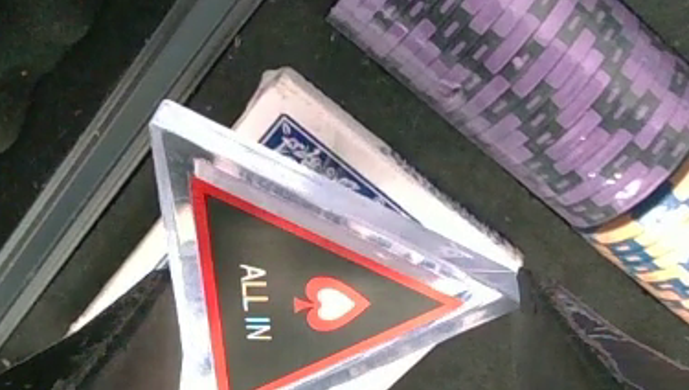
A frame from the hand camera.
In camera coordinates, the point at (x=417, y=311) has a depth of 14.2 centimeters.
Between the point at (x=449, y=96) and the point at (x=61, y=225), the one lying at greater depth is the point at (x=61, y=225).
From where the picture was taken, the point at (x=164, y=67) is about 16.2 centimeters away.
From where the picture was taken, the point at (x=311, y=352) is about 14.7 centimeters away.
